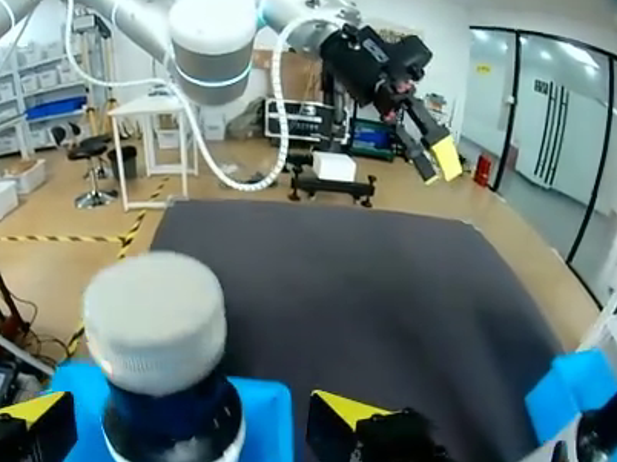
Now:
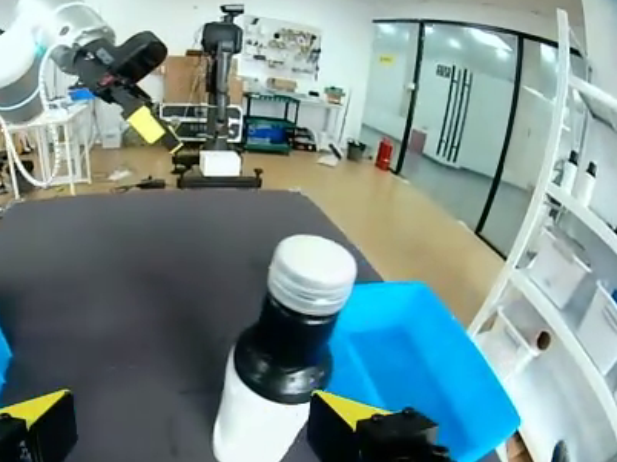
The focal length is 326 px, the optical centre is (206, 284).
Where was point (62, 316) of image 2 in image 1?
[313, 374]
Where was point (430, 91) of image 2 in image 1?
[528, 106]
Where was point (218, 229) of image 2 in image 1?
[427, 266]
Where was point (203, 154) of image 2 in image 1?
[317, 155]
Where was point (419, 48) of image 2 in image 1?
[517, 60]
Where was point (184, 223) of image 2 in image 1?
[394, 255]
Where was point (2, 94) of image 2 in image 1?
[210, 65]
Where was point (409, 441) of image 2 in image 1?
on the gripper
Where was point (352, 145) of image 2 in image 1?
hidden
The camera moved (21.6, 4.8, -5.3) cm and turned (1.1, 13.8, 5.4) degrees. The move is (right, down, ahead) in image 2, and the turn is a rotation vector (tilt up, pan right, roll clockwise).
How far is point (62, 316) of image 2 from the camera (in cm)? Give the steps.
In image 1: (313, 374)
Lens distortion: too large to triangulate
Depth: about 37.1 cm
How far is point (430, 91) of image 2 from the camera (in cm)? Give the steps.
In image 1: (528, 106)
Lens distortion: too large to triangulate
Depth: about 267.6 cm
